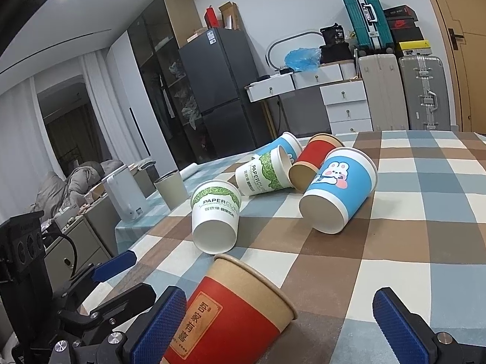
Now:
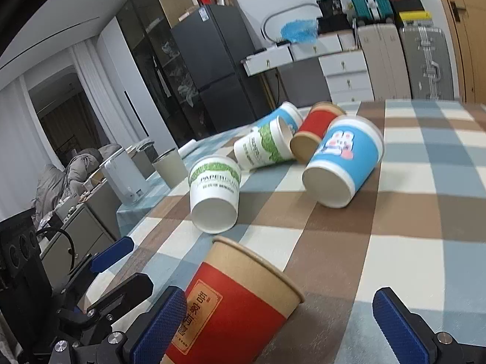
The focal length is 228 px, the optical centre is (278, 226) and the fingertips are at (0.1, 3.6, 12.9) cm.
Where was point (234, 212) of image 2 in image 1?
[233, 234]
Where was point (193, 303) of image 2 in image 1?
[195, 312]
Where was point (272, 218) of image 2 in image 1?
[269, 243]
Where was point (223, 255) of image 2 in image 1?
[224, 270]
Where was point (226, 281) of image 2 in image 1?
[226, 293]
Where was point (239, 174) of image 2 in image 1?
[239, 199]
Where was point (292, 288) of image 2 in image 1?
[287, 304]
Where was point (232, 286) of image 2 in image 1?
[231, 298]
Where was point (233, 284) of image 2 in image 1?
[232, 296]
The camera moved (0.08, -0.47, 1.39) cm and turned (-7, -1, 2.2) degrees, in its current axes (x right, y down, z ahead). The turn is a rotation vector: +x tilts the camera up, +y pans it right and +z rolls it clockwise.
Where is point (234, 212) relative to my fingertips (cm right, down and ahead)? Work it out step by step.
In image 1: (233, 234)
Lens distortion: small
Corrected for the turn = (233, 234) rotated by (7, 1, -2.2) degrees = (237, 208)
Disparity in y = 208 − 212 = -4 px, too small to triangulate
Depth ≈ 25.6 cm
Right of the camera ≈ -5.1 cm
Down from the camera ≈ -1.7 cm
From the fingertips = (right, down, depth) − fingertips = (-5.1, -1.7, 25.6) − (0.1, 3.6, 12.9) = (-5.2, -5.3, 12.7) cm
Between the fingers? no
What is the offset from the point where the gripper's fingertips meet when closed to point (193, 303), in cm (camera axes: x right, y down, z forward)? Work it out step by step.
In image 1: (195, 312)
Lens distortion: too large to triangulate
Depth ≈ 11.7 cm
Right of the camera ≈ -4.8 cm
Down from the camera ≈ 4.3 cm
From the fingertips = (right, down, depth) − fingertips = (-4.8, 4.3, 11.7) − (0.1, 3.6, 12.9) = (-4.9, 0.7, -1.2) cm
Between the fingers? maybe
